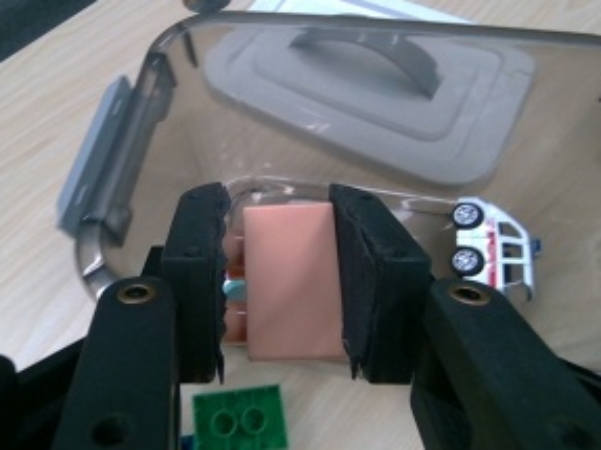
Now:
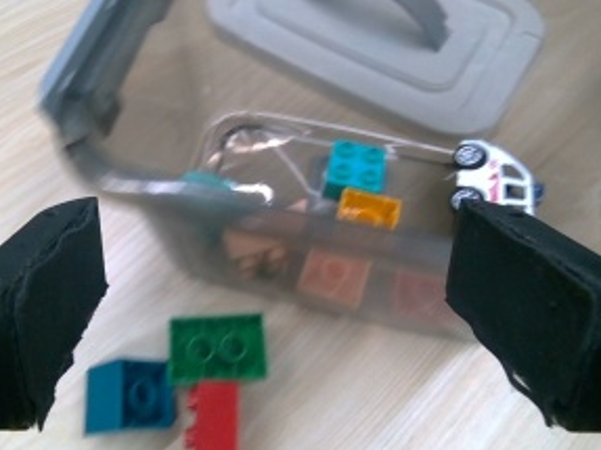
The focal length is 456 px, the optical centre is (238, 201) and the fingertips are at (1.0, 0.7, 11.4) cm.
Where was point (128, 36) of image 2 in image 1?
[137, 144]
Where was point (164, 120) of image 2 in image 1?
[172, 189]
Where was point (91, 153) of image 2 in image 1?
[106, 272]
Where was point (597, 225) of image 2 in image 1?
[595, 276]
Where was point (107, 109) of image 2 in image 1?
[121, 221]
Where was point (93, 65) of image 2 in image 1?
[106, 183]
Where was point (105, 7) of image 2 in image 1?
[112, 113]
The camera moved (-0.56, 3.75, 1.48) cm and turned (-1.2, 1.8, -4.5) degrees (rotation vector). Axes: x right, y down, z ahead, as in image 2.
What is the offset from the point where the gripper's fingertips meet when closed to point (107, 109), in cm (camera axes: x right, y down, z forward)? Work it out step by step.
Same point in image 1: (121, 221)
Lens distortion: small
Without the rotation = (121, 221) rotated by (1.2, -1.8, 4.5) degrees = (105, 202)
Parallax in y = 202 - 109 = 93 px
Pixels from centre = 202 - 201 = 1 px
Depth = (focal length * move down - pixels from centre * move ahead) / parallax = (456 * 3.75 - 1 * 1.48) / 93 = (1710 - 1.48) / 93 = 1708.52 / 93 = 18.4 cm
Right of the camera = (x - centre x) * depth / focal length = (107 - 238) * 18.4 / 456 = -5.3 cm
Down from the camera = (y - centre y) * depth / focal length = (109 - 201) * 18.4 / 456 = -3.7 cm
Offset = (right, down, depth) - fingertips = (-5.3, -3.7, 18.4) - (1.0, 0.7, 11.4) = (-6.3, -4.4, 7.0) cm
Between the fingers? no
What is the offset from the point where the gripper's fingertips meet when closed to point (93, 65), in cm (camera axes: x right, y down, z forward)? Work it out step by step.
Same point in image 1: (106, 183)
Lens distortion: small
Without the rotation = (106, 183) rotated by (1.2, -1.8, 4.5) degrees = (92, 162)
Parallax in y = 162 - 65 = 97 px
Pixels from centre = 162 - 201 = -39 px
Depth = (focal length * move down - pixels from centre * move ahead) / parallax = (456 * 3.75 - (-39) * 1.48) / 97 = (1710 - (-57.72)) / 97 = 1767.72 / 97 = 18.2 cm
Right of the camera = (x - centre x) * depth / focal length = (93 - 238) * 18.2 / 456 = -5.8 cm
Down from the camera = (y - centre y) * depth / focal length = (65 - 201) * 18.2 / 456 = -5.4 cm
Offset = (right, down, depth) - fingertips = (-5.8, -5.4, 18.2) - (1.0, 0.7, 11.4) = (-6.8, -6.1, 6.8) cm
Between the fingers? no
